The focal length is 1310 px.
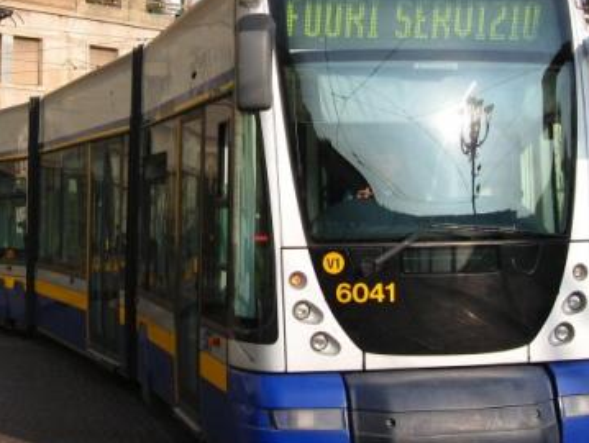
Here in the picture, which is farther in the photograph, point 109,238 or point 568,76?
point 109,238

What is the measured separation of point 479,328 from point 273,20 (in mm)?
1868

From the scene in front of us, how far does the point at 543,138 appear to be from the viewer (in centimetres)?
687

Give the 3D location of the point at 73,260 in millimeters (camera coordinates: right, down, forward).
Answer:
(-2128, 372, 12472)

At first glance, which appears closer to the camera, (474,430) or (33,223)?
(474,430)

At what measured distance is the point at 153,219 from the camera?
360 inches

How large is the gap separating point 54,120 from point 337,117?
7511 mm

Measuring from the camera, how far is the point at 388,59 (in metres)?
6.75

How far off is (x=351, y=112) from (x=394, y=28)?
0.53m

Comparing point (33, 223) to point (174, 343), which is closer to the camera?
point (174, 343)

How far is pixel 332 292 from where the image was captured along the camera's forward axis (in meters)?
6.53

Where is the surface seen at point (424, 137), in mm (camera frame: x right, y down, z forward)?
(657, -431, 6682)

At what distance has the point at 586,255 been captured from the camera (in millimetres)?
6927

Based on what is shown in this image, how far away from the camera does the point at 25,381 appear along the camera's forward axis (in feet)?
38.8

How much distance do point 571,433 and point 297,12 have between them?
253 cm

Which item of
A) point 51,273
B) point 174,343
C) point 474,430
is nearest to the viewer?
point 474,430

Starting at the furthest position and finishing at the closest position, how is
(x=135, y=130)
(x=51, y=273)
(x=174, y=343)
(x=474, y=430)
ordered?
1. (x=51, y=273)
2. (x=135, y=130)
3. (x=174, y=343)
4. (x=474, y=430)

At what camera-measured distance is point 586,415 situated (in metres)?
6.75

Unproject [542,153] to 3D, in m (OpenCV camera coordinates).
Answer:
(1.28, -0.36, 6.87)

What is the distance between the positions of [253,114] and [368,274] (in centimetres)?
98

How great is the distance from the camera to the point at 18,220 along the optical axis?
1540cm

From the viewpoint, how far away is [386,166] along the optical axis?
6609 mm

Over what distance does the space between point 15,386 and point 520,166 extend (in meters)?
6.14
